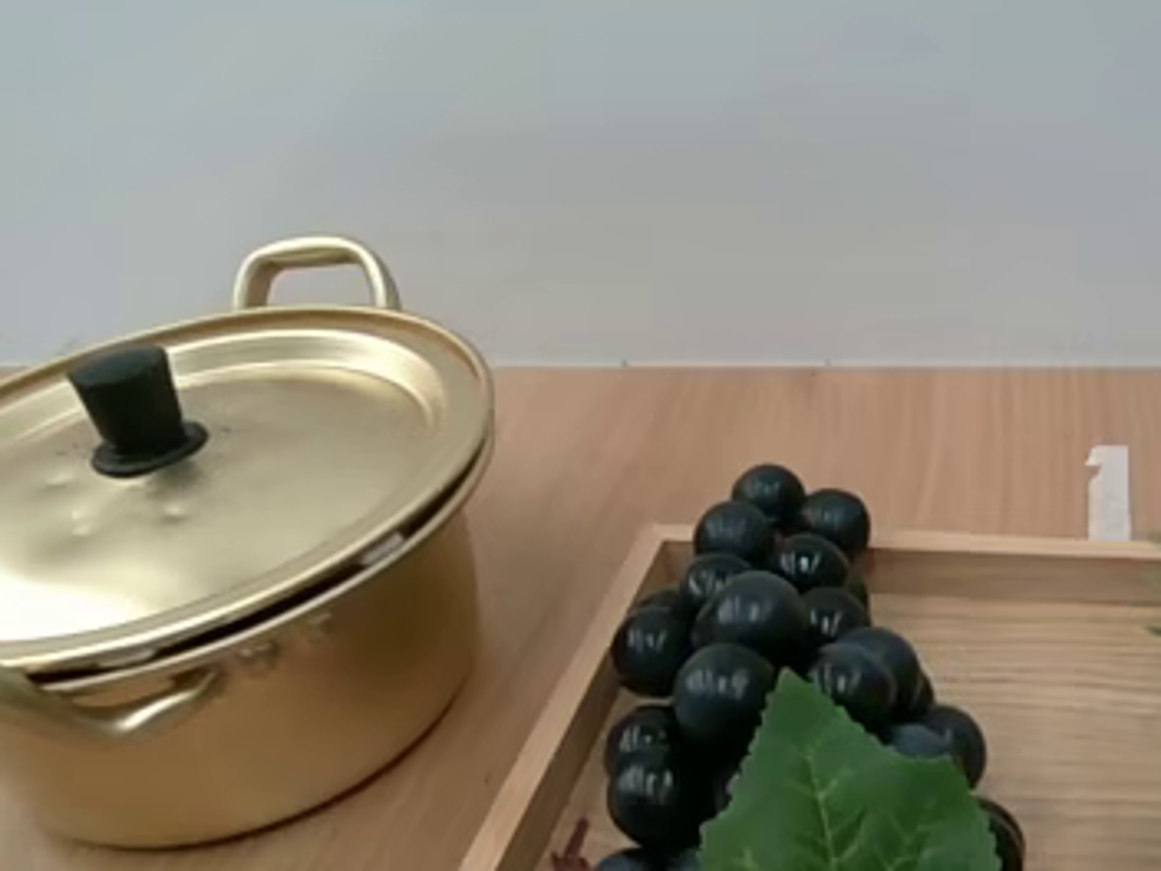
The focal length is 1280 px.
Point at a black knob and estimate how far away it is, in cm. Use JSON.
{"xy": [123, 387], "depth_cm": 29.9}
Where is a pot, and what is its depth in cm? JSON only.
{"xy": [169, 569], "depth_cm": 27.8}
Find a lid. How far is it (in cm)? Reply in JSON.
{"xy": [153, 486], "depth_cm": 30.2}
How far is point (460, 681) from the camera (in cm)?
34.2
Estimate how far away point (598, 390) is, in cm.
49.6
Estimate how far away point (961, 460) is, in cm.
42.5
